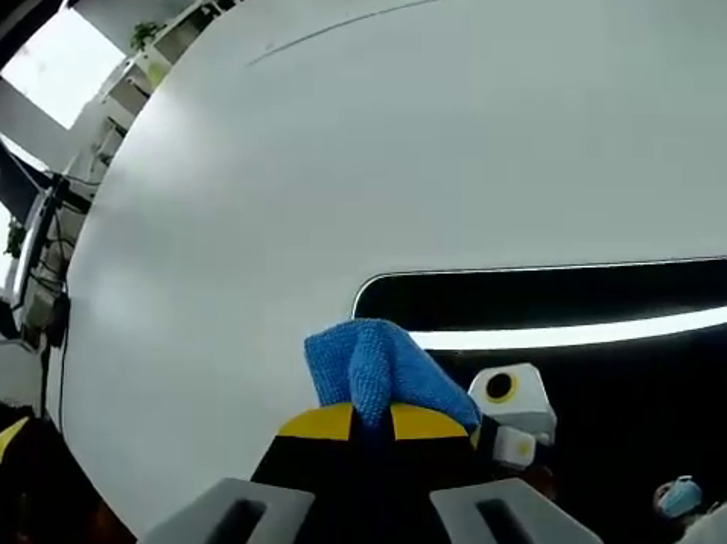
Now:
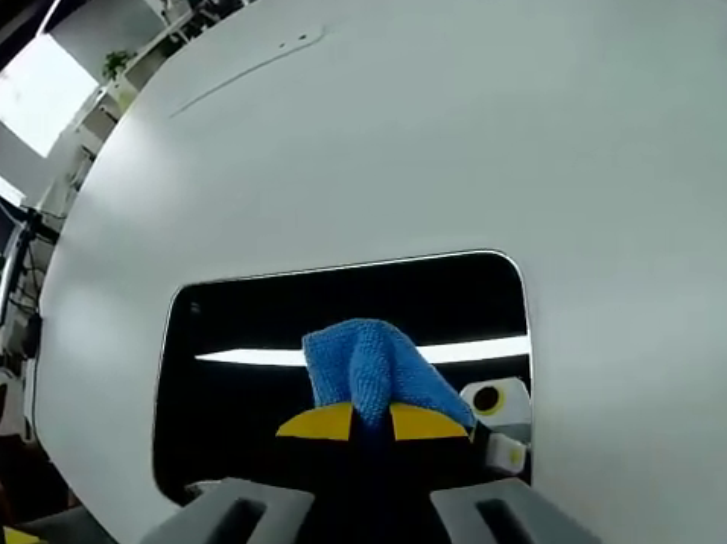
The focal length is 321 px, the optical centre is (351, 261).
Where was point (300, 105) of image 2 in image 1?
[489, 62]
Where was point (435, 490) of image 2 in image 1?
on the gripper
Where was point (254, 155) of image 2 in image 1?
[447, 111]
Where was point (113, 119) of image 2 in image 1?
[141, 91]
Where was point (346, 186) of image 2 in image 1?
[608, 173]
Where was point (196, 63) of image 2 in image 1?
[269, 15]
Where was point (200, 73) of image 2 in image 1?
[282, 23]
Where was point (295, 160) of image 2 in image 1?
[524, 127]
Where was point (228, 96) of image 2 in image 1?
[352, 41]
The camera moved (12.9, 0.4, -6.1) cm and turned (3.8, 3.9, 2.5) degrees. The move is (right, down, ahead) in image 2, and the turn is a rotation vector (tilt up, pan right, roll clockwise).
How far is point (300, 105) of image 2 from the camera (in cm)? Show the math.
Same point in image 1: (489, 62)
Lens distortion: too large to triangulate
Estimated depth ≈ 26.6 cm
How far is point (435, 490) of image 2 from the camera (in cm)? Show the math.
Same point in image 1: it moves with the camera, so can't triangulate
Estimated depth ≈ 5.9 cm
